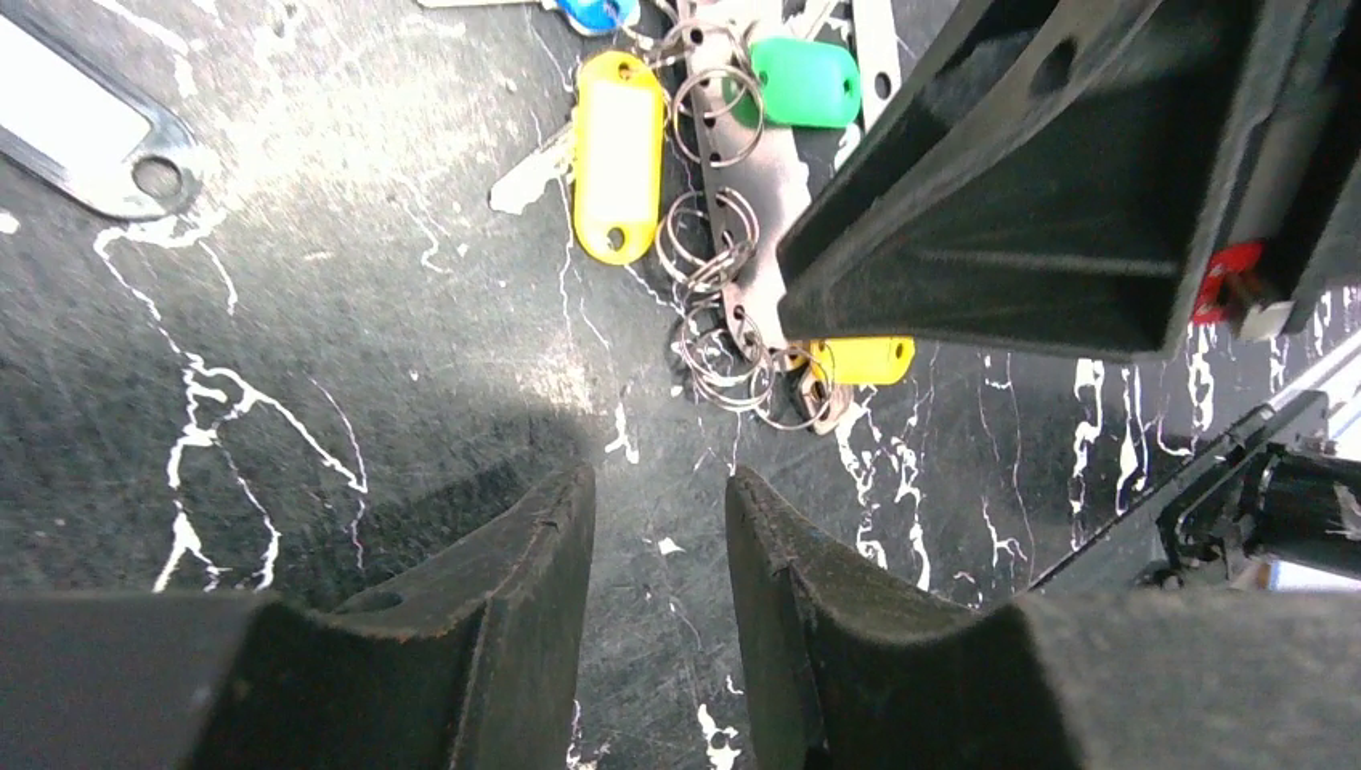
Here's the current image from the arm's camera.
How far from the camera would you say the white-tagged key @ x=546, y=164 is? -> 0.160 metres
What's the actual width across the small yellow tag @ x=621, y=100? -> 0.021 metres
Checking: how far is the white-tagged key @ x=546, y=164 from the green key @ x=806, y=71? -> 0.079 metres
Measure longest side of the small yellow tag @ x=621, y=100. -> 0.050 metres
